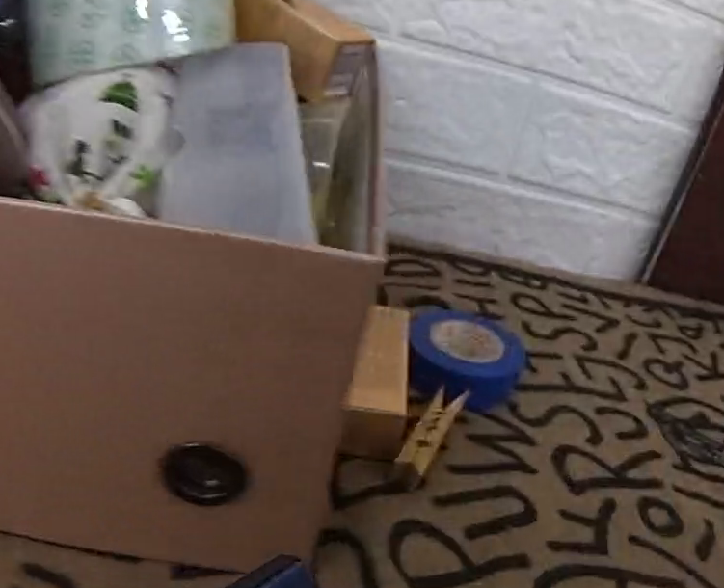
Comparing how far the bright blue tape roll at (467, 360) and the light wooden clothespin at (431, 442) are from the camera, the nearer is the light wooden clothespin.
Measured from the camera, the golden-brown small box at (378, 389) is 0.28m away.
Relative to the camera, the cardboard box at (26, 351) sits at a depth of 0.17m.
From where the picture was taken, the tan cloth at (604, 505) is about 0.28m away.
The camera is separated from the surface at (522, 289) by 0.43m.
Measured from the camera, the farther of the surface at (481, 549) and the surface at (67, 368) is the surface at (481, 549).
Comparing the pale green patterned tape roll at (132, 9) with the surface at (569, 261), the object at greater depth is the surface at (569, 261).
